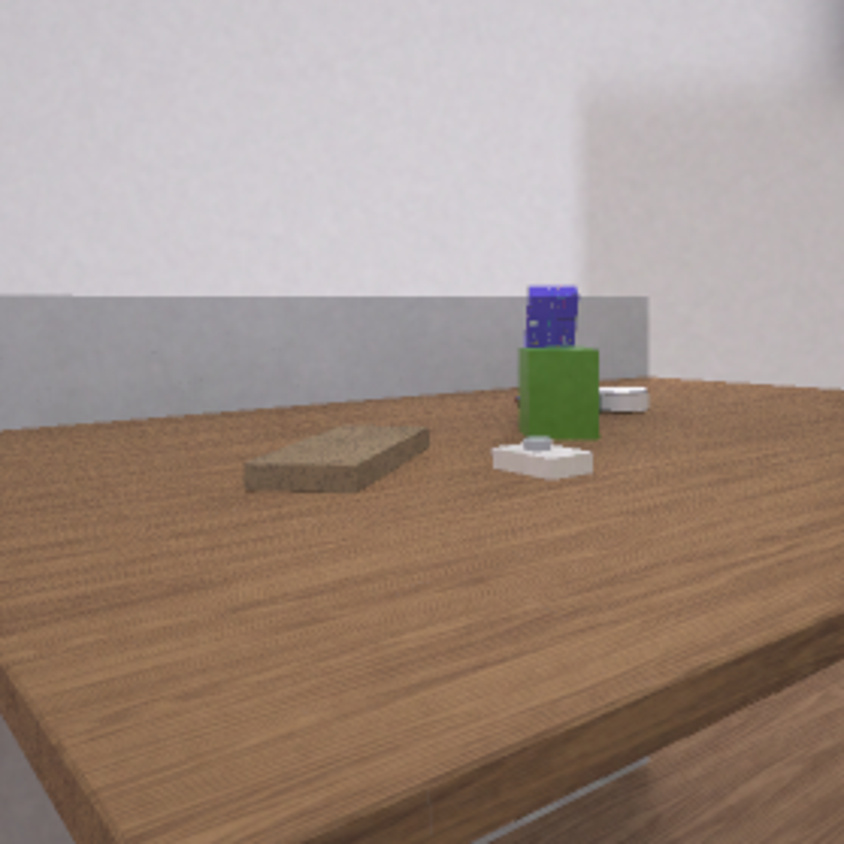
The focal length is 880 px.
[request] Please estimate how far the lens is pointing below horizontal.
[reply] 7 deg
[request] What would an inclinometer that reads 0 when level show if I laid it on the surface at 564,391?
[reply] 90 deg
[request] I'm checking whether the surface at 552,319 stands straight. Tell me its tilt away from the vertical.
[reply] 30 deg
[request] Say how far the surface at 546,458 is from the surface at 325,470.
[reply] 20.5 centimetres
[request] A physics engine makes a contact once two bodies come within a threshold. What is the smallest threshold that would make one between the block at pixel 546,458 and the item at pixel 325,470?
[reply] 9.6 centimetres
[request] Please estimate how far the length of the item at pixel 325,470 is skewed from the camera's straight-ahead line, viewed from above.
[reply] 15 deg
